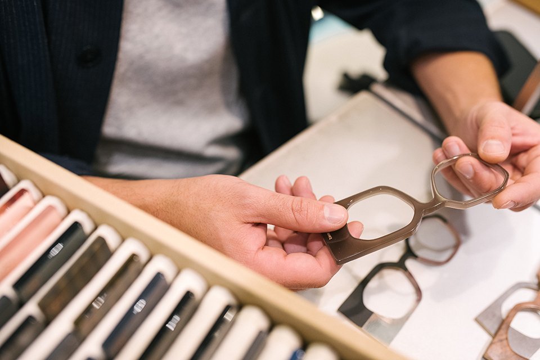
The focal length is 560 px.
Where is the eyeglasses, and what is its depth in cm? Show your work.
Position in the image: (420, 209)
Opposite edges: (329, 248), (499, 165)
Apparent span = √((499 - 329)² + (248 - 165)²) = 189 px
Real span ≈ 13.2 cm
Distance = focal length × real span / apparent span = 560 × 13.2 / 189 = 39.1 cm
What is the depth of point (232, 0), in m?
0.48
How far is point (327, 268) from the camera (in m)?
0.36
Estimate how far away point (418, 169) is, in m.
0.49
